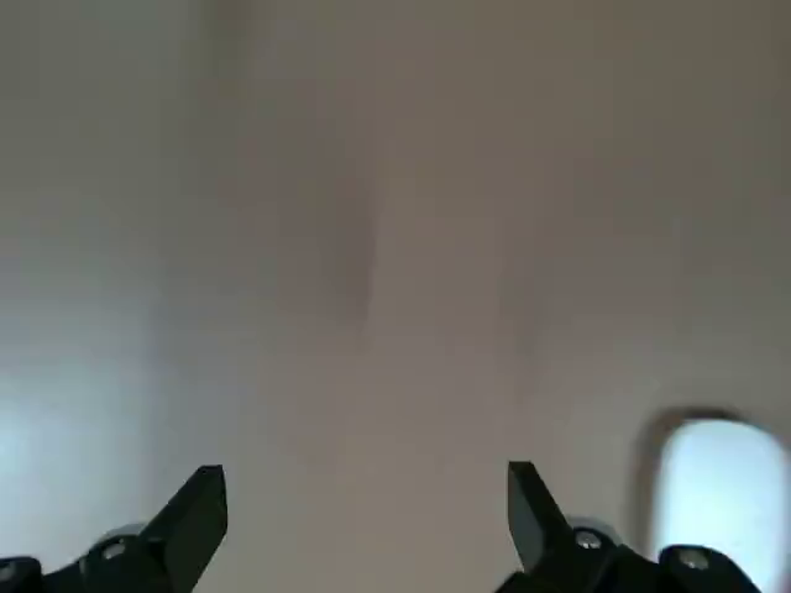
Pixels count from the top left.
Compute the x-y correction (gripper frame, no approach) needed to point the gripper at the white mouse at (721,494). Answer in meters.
Right: 0.175 meters, down: 0.056 meters

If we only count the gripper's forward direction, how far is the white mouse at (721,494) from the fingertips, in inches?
3.3 inches

